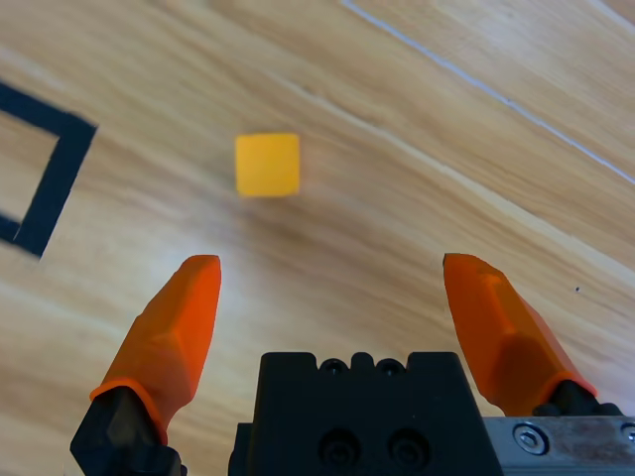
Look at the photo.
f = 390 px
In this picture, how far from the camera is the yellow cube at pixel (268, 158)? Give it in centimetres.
~28.2 centimetres
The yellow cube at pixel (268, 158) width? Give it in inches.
~1.8 inches
